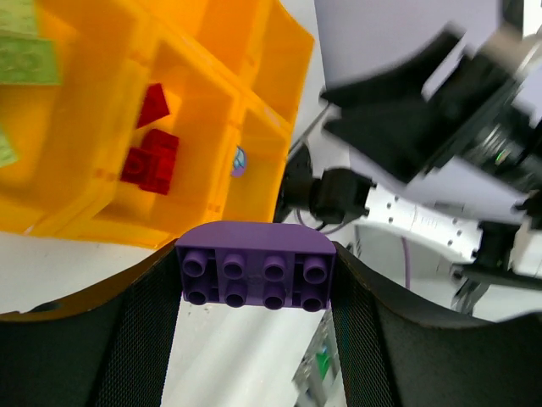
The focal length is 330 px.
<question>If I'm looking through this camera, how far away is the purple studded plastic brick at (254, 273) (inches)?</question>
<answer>5.1</answer>
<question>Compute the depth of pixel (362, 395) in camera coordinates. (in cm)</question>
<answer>9.1</answer>
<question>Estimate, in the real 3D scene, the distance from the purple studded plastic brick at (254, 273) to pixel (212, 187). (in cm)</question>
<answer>21.1</answer>
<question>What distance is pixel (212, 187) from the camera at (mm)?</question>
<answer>328</answer>
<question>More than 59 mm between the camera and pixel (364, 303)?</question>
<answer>Yes.</answer>
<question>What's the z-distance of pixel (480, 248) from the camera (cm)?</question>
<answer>50.7</answer>
